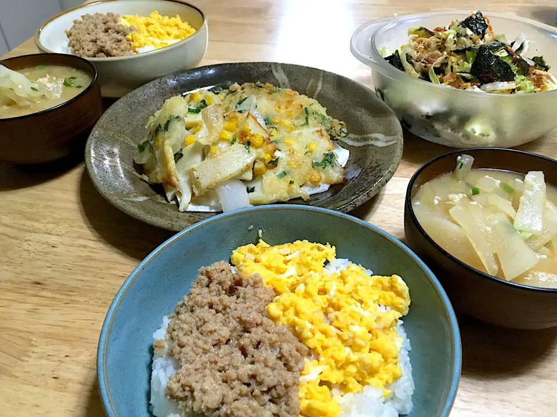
**What's the shredded nori seaweed @ (x=490, y=67)'s width?**
About 3.6 cm.

**From the camera, how far is the shredded nori seaweed @ (x=490, y=67)?**
Looks like 50.7 cm.

**In this picture, how far from the camera is the yellow scrambled egg @ (x=155, y=30)?**
Somewhere near 60.5 cm.

